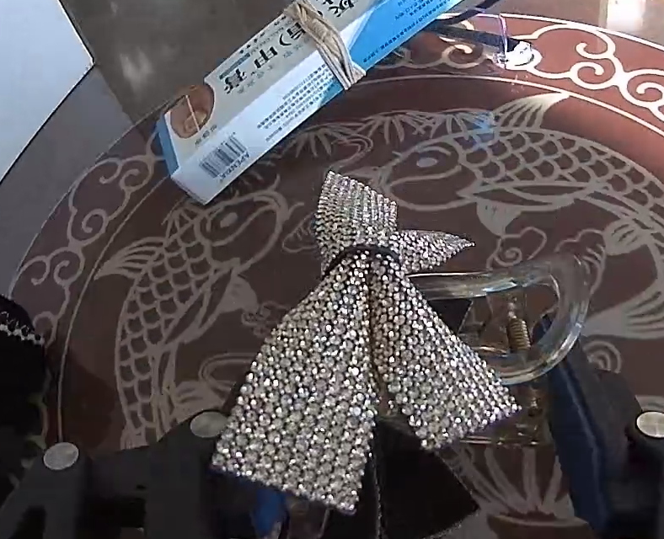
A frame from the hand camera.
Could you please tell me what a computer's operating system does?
An operating system manages a computer's hardware and lets other programs run on it.

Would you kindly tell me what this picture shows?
A sparkly bow-shaped clip is in front of a gripper, above a reddish-brown surface decorated with fish, with a blue and white box lying nearby.

What is the depth value of the rhinestone bow hair clip @ x=368, y=355? I need it in mm.
About 84 mm.

closer one? pixel x=361, y=56 / pixel x=72, y=27
Pixel x=361, y=56.

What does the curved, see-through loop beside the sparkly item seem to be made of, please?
Clear plastic

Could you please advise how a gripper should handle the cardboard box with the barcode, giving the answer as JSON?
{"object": "cardboard box with a barcode", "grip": "hold it across its narrow sides", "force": "gentle, to avoid crushing the cardboard", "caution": "avoid snagging the band wrapped around it"}

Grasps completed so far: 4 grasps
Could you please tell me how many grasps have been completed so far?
So far, 4 grasps have been completed.

